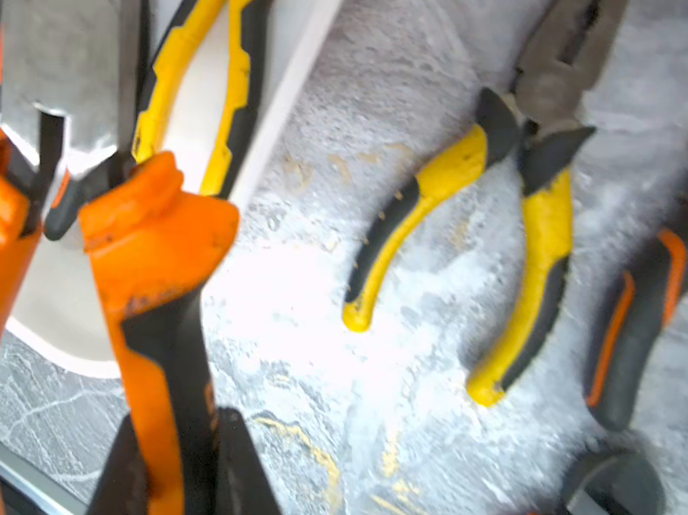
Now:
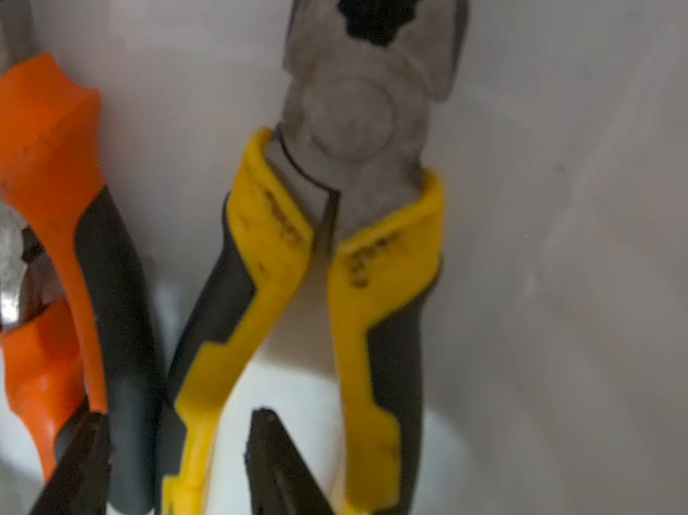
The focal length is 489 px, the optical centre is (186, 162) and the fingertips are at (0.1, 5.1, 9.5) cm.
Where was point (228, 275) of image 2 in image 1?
out of view
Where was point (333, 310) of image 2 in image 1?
[230, 1]
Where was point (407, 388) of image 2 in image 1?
[257, 39]
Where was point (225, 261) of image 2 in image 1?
out of view
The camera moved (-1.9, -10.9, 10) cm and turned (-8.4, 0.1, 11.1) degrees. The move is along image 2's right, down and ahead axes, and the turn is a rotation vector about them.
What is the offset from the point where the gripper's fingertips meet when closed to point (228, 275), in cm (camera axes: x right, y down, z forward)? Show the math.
Same point in image 1: out of view, so can't triangulate
Depth by eye ≈ 8.4 cm
Right of the camera = (x - centre x) × depth / focal length = (228 - 186) × 8.4 / 489 = 0.7 cm
Down from the camera = (y - centre y) × depth / focal length = (275 - 162) × 8.4 / 489 = 1.9 cm
From the fingertips = (right, down, depth) - fingertips = (0.7, 1.9, 8.4) - (0.1, 5.1, 9.5) = (0.6, -3.2, -1.1) cm
Between the fingers? no
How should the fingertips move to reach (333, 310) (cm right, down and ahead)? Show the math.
Same point in image 1: (230, 1)
Lens distortion: small, but non-square pixels can throw off triangulation
Depth by eye ≈ 8.0 cm
Right of the camera = (x - centre x) × depth / focal length = (333 - 186) × 8.0 / 489 = 2.4 cm
Down from the camera = (y - centre y) × depth / focal length = (310 - 162) × 8.0 / 489 = 2.4 cm
From the fingertips = (right, down, depth) - fingertips = (2.4, 2.4, 8.0) - (0.1, 5.1, 9.5) = (2.3, -2.7, -1.5) cm
Between the fingers? no
